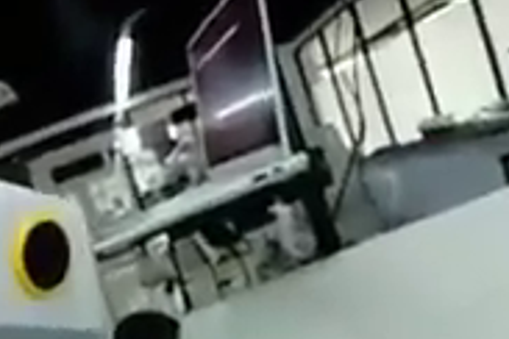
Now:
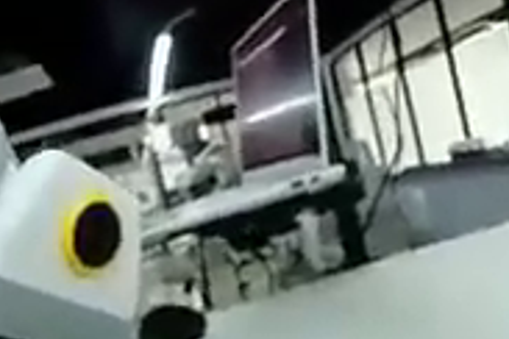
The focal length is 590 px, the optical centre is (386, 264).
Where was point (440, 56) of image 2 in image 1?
[403, 35]
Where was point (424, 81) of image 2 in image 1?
[388, 62]
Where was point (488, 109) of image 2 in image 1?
[455, 84]
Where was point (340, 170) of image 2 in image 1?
[303, 159]
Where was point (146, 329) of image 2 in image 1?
out of view
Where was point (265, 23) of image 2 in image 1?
[217, 17]
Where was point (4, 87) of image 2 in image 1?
out of view
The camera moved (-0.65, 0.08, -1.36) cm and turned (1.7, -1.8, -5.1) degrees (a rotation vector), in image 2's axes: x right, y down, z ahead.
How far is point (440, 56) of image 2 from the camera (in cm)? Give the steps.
Same point in image 1: (403, 35)
Lens distortion: too large to triangulate
Depth by eye ~ 493.8 cm
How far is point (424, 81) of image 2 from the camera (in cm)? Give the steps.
Same point in image 1: (388, 62)
Lens distortion: too large to triangulate
Depth by eye ~ 520.4 cm
